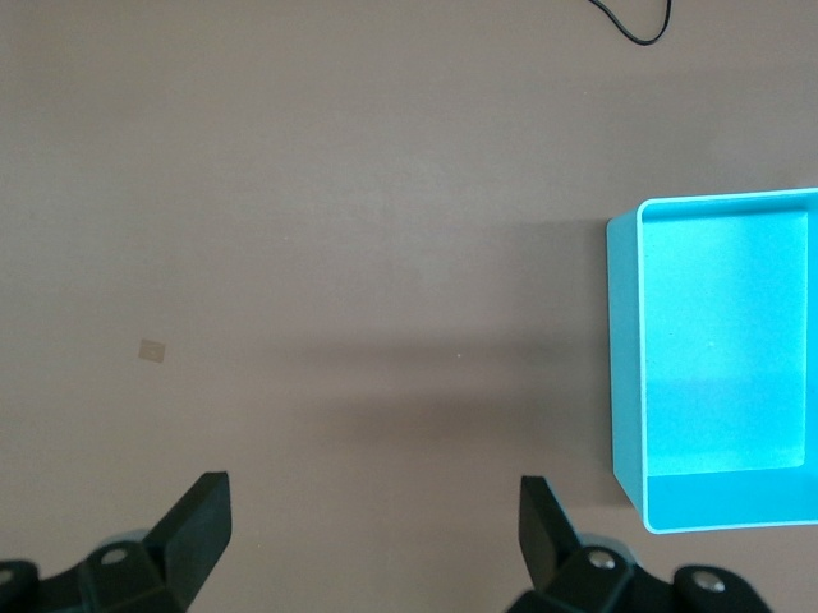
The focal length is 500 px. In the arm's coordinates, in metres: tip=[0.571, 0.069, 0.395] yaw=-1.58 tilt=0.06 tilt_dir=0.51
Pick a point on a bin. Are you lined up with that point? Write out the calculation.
Bin: at (621, 346)
Spot straight below the gripper: (409, 338)
Offset right in the picture ≈ 0.222 m
Offset up in the picture ≈ -0.007 m
Picture right, in the arm's axes = (cos(yaw), sin(yaw)) = (cos(-1.58), sin(-1.58)) = (-0.009, -1.000)
Picture up, in the arm's axes = (-sin(yaw), cos(yaw)) = (1.000, -0.009)
Move = offset right × picture right + offset up × picture up = 0.222 × (-0.009, -1.000) + (-0.007) × (1.000, -0.009) = (-0.009, -0.222) m
Target = tip + move = (0.571, 0.069) + (-0.009, -0.222) = (0.562, -0.153) m
Length of the move = √((-0.009)² + (-0.222)²) = 0.222 m
Lined up (within 0.02 m)? 0.222 ≥ 0.02, so no
